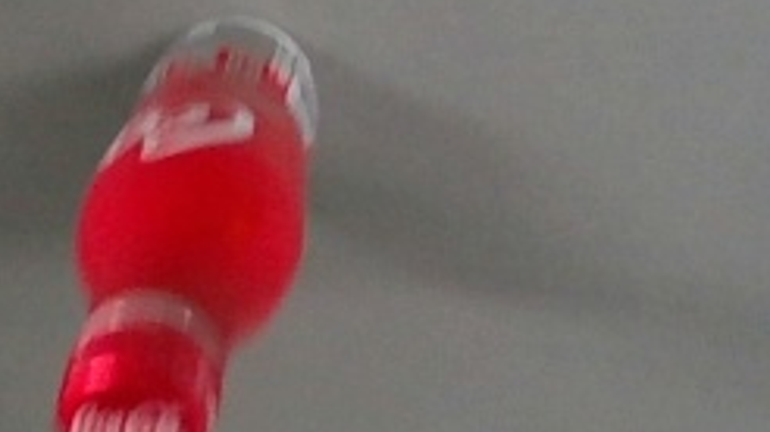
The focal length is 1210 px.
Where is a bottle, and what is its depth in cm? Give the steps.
Position in the image: (192, 220)
Edge pixels: (85, 201), (281, 299)
Apparent size = √((281 - 85)² + (299 - 201)²) = 219 px
Physical size ≈ 4.6 cm
Depth = focal length · physical size / apparent size = 1210 · 4.6 / 219 = 25.4 cm
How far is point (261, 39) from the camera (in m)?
0.35
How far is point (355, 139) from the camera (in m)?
0.38
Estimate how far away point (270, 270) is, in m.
0.25
